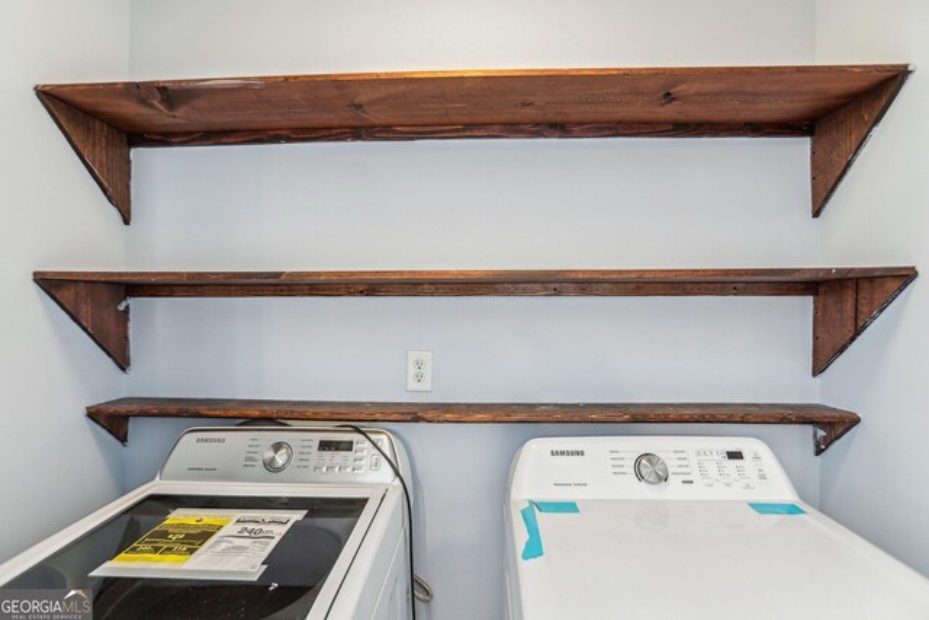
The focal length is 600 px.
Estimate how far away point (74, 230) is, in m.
1.406
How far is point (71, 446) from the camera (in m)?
1.398
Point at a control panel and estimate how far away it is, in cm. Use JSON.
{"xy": [649, 469], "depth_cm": 133.9}
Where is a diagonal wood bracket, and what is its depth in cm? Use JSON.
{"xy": [846, 138], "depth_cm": 136.8}
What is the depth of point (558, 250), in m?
1.527
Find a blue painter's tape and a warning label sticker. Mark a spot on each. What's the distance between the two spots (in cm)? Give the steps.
Blue painter's tape: pixel (777, 508), depth ≈ 127.1 cm
Warning label sticker: pixel (205, 545), depth ≈ 109.5 cm
Difference in the image plane ≈ 114.3 cm
Depth difference = 127.1 - 109.5 = 17.6 cm
Straight-line distance = sqrt(difference in the image plane^2 + depth difference^2) = sqrt(114.3^2 + 17.6^2) = 115.6 cm
